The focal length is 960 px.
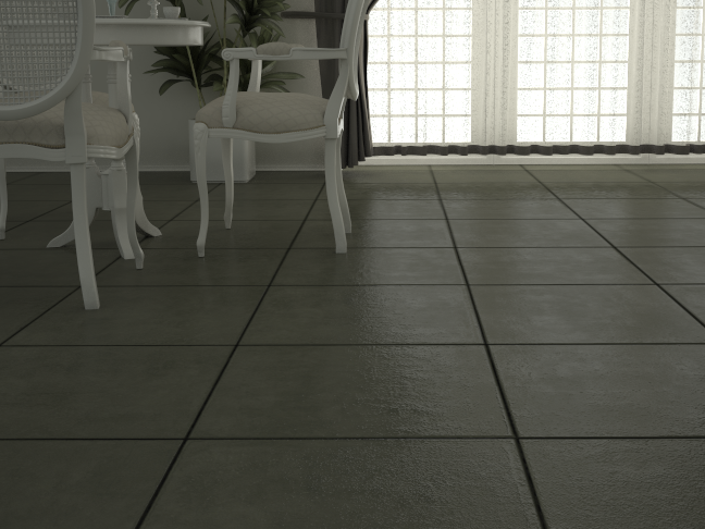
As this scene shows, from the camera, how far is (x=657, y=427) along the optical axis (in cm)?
184

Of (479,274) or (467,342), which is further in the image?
(479,274)

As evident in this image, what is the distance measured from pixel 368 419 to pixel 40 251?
205 cm

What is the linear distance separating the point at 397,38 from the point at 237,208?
73.4 inches

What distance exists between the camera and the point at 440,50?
5745 millimetres

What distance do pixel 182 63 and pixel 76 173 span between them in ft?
9.54

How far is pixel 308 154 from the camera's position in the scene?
5.95 meters

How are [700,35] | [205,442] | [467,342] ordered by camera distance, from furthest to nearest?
[700,35] > [467,342] > [205,442]

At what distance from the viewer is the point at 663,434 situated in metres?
1.81

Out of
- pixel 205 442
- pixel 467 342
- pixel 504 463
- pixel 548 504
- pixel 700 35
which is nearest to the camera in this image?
pixel 548 504

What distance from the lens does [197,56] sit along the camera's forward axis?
5514 millimetres

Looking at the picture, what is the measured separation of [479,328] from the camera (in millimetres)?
2514

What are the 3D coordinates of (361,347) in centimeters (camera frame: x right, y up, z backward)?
(2, -20, -236)

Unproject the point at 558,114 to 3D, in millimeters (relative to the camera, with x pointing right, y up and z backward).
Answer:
(1264, 915, -5798)

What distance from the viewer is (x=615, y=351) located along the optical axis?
231 centimetres

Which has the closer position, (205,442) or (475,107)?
(205,442)

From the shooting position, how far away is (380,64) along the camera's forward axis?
5.74 meters

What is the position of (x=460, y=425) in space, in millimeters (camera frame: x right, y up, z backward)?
(209, -308, -1871)

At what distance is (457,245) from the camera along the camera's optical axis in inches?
141

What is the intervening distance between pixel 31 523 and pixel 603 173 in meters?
4.68

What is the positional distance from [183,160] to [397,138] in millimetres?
1341

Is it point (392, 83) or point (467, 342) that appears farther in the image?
point (392, 83)

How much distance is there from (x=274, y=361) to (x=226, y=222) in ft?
5.83
